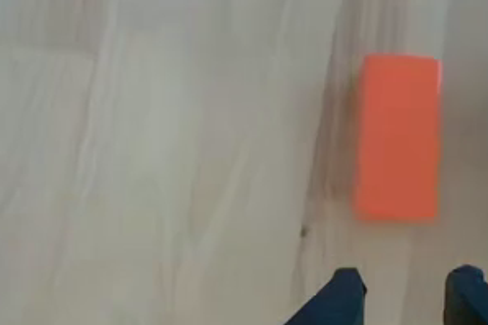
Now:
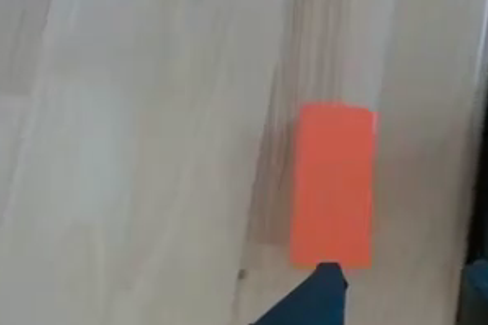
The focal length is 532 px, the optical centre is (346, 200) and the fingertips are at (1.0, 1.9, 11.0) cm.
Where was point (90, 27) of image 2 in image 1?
out of view
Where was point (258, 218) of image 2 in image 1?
[321, 174]
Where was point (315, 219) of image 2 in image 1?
[379, 172]
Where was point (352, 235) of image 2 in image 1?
[418, 189]
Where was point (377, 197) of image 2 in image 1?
[441, 153]
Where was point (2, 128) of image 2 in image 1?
[72, 90]
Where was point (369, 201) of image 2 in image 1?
[435, 152]
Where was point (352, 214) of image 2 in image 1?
[418, 166]
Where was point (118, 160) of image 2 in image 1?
[183, 118]
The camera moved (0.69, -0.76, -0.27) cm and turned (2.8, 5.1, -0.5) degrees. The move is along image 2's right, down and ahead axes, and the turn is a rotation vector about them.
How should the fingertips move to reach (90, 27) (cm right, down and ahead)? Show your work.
Match in image 1: out of view, so can't triangulate
Depth ~ 22.1 cm
Right of the camera = (x - centre x) * depth / focal length = (90 - 346) * 22.1 / 532 = -10.6 cm
Down from the camera = (y - centre y) * depth / focal length = (27 - 200) * 22.1 / 532 = -7.2 cm
Offset = (right, down, depth) - fingertips = (-10.6, -7.2, 22.1) - (1.0, 1.9, 11.0) = (-11.6, -9.1, 11.1) cm
Is that point where the fingertips would close? no
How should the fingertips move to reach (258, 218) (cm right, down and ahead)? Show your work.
Match in image 1: (321, 174)
Lens distortion: small
Corrected for the turn = (321, 174) rotated by (-2.8, -5.1, 0.5) degrees = (273, 200)
Disparity in y = 200 - 218 = -18 px
Pixels from centre = 200 - 200 = 0 px
Depth = (focal length * move down - pixels from centre * move ahead) / disparity = (532 * (-0.76) - 0 * (-0.27)) / (-18) = (-404.32 - 0) / (-18) = -404.32 / (-18) = 22.5 cm
Right of the camera = (x - centre x) * depth / focal length = (258 - 346) * 22.5 / 532 = -3.7 cm
Down from the camera = (y - centre y) * depth / focal length = (218 - 200) * 22.5 / 532 = 0.8 cm
Offset = (right, down, depth) - fingertips = (-3.7, 0.8, 22.5) - (1.0, 1.9, 11.0) = (-4.7, -1.1, 11.5) cm
Is that point where the fingertips would close? no
